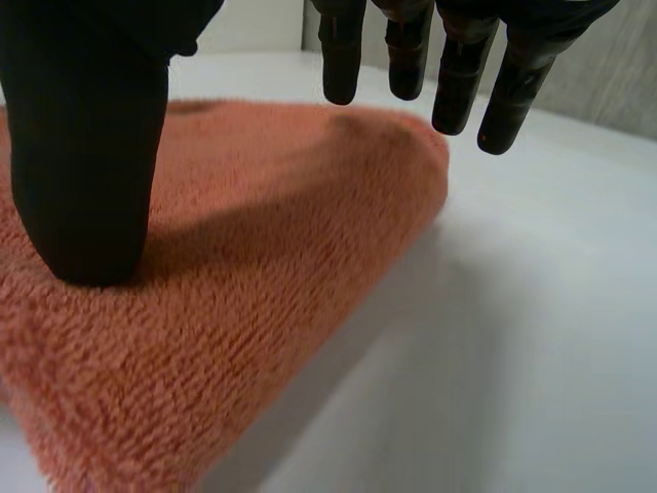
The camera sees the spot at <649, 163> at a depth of 0.42 meters.
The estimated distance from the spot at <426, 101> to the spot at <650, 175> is 0.28 meters.
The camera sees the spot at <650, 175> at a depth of 0.39 meters.
